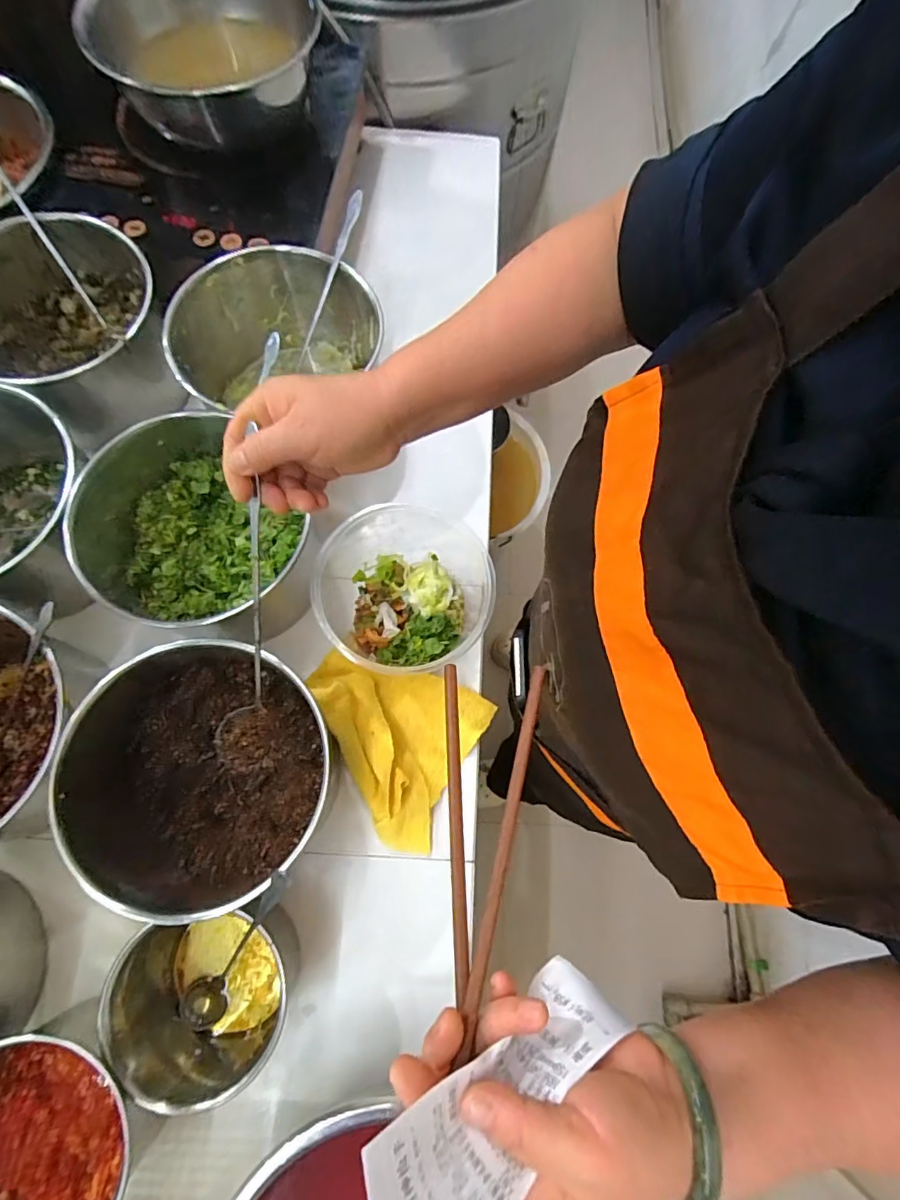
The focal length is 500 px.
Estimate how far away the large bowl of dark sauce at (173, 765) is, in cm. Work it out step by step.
Edge pixels: (187, 640), (187, 924)
Physical size ≈ 26.0 cm
Apparent size = 924 - 640 = 284 px
Depth = focal length * physical size / apparent size = 500 * 26.0 / 284 = 45.8 cm
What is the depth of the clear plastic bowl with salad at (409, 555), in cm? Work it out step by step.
Edge pixels: (311, 588), (495, 588)
Physical size ≈ 20.7 cm
Apparent size = 495 - 311 = 184 px
Depth = focal length * physical size / apparent size = 500 * 20.7 / 184 = 56.2 cm
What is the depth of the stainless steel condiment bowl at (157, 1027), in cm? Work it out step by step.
Edge pixels: (197, 922), (197, 1113)
Physical size ≈ 16.4 cm
Apparent size = 1113 - 922 = 191 px
Depth = focal length * physical size / apparent size = 500 * 16.4 / 191 = 42.9 cm
